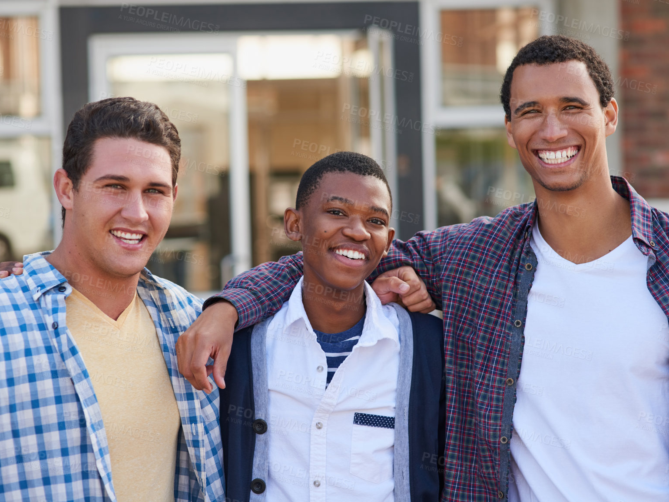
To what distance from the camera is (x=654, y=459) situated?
1.89m

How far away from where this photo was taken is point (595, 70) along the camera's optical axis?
2072 millimetres

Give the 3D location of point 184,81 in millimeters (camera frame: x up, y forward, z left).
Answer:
(1224, 4871, 1081)

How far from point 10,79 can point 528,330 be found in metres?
4.16

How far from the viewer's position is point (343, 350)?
2.09 meters

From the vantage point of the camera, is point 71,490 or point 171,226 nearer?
point 71,490

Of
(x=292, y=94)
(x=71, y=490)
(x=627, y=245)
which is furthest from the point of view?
(x=292, y=94)

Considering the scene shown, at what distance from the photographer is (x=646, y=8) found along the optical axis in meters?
4.79

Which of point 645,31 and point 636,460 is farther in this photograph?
point 645,31

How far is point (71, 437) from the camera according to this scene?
5.65 ft

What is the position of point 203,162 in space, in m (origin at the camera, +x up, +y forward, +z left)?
(0.69, 5.28, 1.03)

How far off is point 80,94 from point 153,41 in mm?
620

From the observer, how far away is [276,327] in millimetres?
2137

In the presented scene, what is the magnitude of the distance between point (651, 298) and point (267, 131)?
27.9 feet

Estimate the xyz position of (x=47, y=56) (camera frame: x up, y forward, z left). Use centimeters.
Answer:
(136, 469, 200)

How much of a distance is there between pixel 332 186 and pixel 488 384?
30.1 inches

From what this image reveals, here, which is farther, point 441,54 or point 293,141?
point 293,141

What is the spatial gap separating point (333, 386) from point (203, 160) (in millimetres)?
3635

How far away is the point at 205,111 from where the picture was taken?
5.02 meters

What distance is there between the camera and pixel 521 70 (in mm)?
2107

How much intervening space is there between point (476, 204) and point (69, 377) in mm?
3798

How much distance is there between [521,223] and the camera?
2164mm

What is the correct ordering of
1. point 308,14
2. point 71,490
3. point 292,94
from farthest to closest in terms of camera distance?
point 292,94, point 308,14, point 71,490
